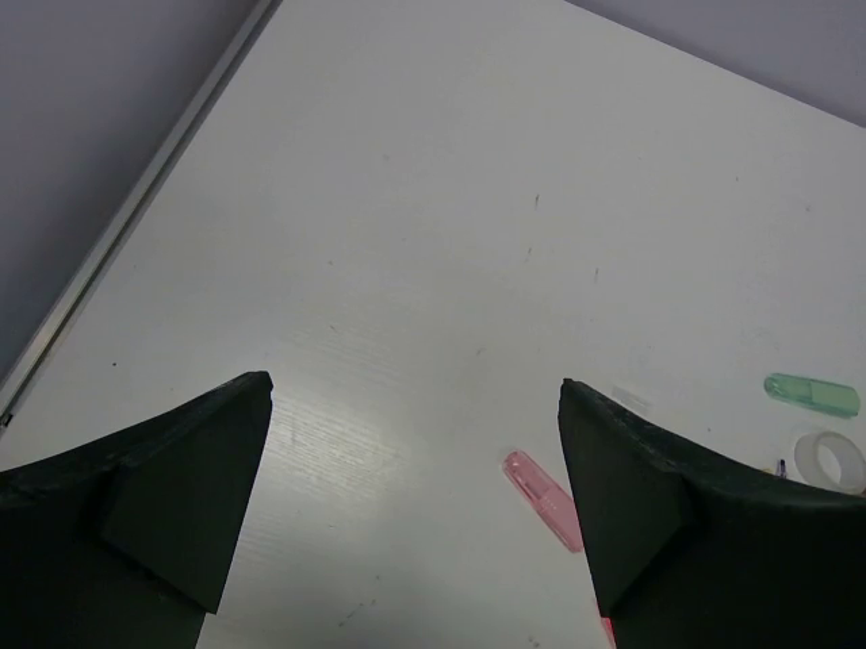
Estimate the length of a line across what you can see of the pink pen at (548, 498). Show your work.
Actual size ≈ 2.5 cm
Endpoints: (535, 510), (561, 488)
Size in the image = sqrt((561 - 535)^2 + (510 - 488)^2) = 34 px
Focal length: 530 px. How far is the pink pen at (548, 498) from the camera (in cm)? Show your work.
Depth = focal length * actual size / size in the image = 530 * 2.5 / 34 = 39.0 cm
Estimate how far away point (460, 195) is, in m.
0.474
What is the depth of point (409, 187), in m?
0.468
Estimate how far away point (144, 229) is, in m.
0.415
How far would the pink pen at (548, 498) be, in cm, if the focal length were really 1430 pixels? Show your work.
Depth = focal length * actual size / size in the image = 1430 * 2.5 / 34 = 105.1 cm
